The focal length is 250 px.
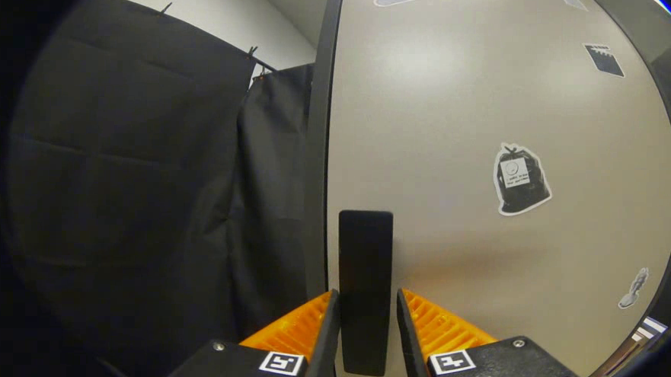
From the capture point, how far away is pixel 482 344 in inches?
2.68

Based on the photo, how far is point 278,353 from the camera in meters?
0.074

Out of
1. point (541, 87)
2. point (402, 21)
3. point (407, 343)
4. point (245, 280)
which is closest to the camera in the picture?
point (407, 343)

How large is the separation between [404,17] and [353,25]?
0.049 meters

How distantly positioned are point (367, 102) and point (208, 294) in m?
0.693

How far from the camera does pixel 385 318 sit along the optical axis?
0.417 ft

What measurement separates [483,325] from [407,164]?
0.151m

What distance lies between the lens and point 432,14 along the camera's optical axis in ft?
0.503

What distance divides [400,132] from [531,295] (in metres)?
0.172

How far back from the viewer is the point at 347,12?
0.185 meters

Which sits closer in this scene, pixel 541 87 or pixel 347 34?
pixel 541 87

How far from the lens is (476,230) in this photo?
0.139 m

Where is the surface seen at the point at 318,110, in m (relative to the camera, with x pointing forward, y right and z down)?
(0.185, -0.015, -0.071)

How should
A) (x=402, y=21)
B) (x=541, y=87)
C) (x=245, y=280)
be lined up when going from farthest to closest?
(x=245, y=280) > (x=402, y=21) > (x=541, y=87)

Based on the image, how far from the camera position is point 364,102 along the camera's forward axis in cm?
17.2

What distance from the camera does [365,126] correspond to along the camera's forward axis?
0.170m

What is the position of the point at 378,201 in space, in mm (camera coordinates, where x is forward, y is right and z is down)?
(164, 30, 10)

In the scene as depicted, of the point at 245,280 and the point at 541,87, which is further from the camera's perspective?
the point at 245,280

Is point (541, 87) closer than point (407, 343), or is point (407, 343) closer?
point (407, 343)

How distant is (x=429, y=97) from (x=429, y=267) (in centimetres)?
13.6

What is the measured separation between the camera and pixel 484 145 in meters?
0.139

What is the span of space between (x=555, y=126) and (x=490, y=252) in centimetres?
11.7

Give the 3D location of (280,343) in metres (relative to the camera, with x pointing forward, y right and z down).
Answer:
(0.088, -0.027, 0.079)
